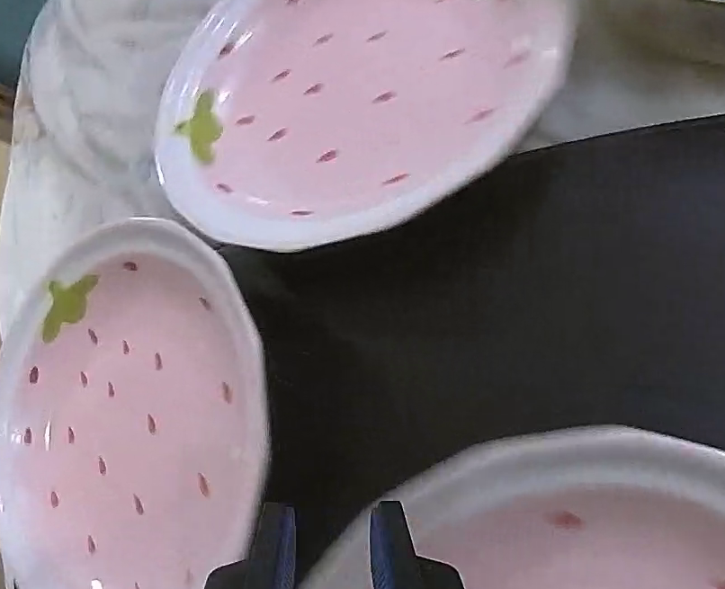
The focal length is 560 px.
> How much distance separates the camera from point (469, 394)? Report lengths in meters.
0.18 m.
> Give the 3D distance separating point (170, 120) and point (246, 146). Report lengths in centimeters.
4 cm.
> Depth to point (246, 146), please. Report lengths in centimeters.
26 cm.
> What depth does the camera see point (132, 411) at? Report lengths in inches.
9 in.
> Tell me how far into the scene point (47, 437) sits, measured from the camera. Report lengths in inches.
10 in.
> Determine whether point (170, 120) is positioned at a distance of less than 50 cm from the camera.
Yes.
